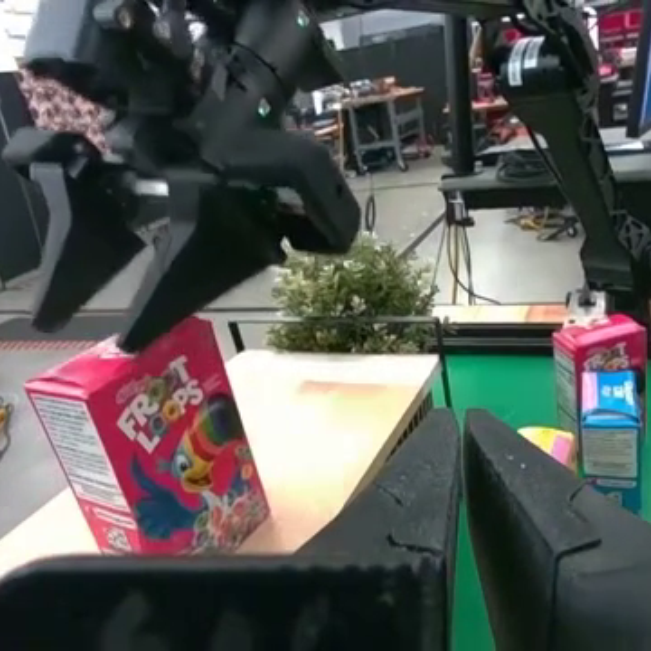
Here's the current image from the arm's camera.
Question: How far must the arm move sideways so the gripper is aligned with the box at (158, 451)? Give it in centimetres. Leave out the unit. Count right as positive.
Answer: -12.5

